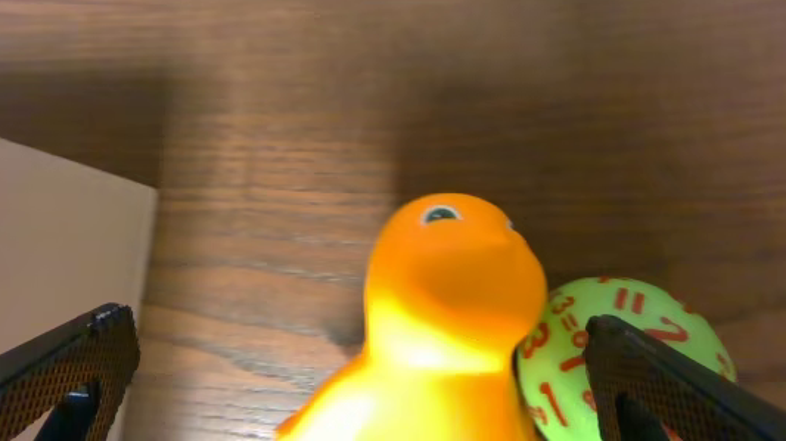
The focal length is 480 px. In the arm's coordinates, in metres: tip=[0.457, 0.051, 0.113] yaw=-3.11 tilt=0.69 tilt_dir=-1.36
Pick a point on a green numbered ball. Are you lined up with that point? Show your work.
Green numbered ball: at (608, 297)
Where the gripper would land, going straight down: (385, 328)
Gap right in the picture ≈ 0.072 m
Gap up in the picture ≈ 0.011 m
Picture right, in the arm's axes = (cos(yaw), sin(yaw)) = (cos(-3.11), sin(-3.11)) = (-1.000, -0.032)
Picture up, in the arm's axes = (-sin(yaw), cos(yaw)) = (0.032, -1.000)
Move = gap right · picture right + gap up · picture up = 0.072 · (-1.000, -0.032) + 0.011 · (0.032, -1.000) = (-0.072, -0.013) m
Target = tip + move = (0.457, 0.051) + (-0.072, -0.013) = (0.385, 0.038) m
Length of the move = √((-0.072)² + (-0.013)²) = 0.073 m
Lined up (within 0.02 m)? 0.073 ≥ 0.02, so no
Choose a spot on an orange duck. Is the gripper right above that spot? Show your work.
Orange duck: at (443, 308)
Where the gripper would land, going straight down: (385, 328)
Gap right in the picture ≈ 0.019 m
Gap up in the picture ≈ 0.006 m
Picture right, in the arm's axes = (cos(yaw), sin(yaw)) = (cos(-3.11), sin(-3.11)) = (-1.000, -0.032)
Picture up, in the arm's axes = (-sin(yaw), cos(yaw)) = (0.032, -1.000)
Move = gap right · picture right + gap up · picture up = 0.019 · (-1.000, -0.032) + 0.006 · (0.032, -1.000) = (-0.019, -0.007) m
Target = tip + move = (0.457, 0.051) + (-0.019, -0.007) = (0.438, 0.044) m
Length of the move = √((-0.019)² + (-0.007)²) = 0.02025 m
Lined up (within 0.02 m)? 0.02025 ≥ 0.02, so no
